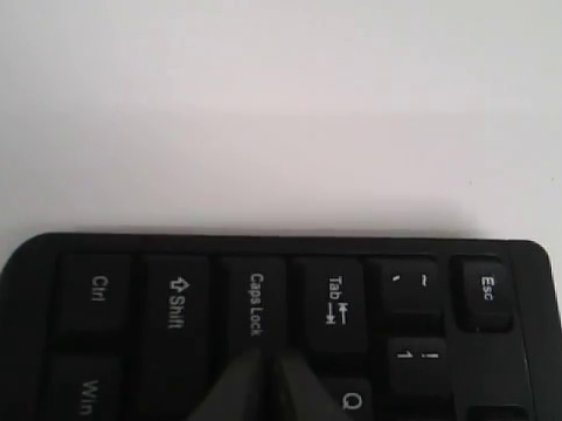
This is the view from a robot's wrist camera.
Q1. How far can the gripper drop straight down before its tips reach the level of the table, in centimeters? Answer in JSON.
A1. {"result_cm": 3.0}

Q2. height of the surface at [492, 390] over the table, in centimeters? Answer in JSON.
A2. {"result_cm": 2.0}

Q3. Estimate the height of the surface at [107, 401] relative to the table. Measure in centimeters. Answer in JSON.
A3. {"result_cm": 2.0}

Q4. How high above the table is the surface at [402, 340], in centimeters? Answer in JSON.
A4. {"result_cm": 2.3}

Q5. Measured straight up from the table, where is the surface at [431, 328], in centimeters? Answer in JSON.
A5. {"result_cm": 2.1}

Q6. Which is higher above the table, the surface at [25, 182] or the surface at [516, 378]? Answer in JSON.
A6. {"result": "surface at [516, 378]"}

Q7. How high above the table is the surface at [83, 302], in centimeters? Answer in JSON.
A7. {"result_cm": 1.9}

